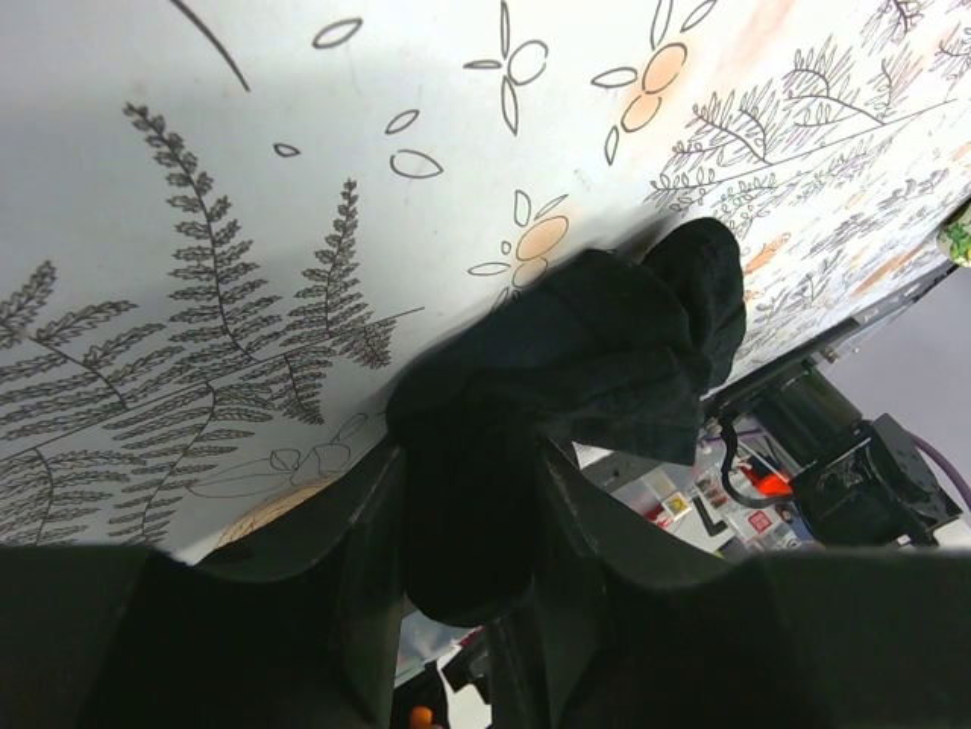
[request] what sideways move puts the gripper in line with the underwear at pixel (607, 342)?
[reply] Right 3.2 centimeters
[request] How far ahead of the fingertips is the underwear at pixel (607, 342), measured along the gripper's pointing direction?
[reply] 0.9 centimeters
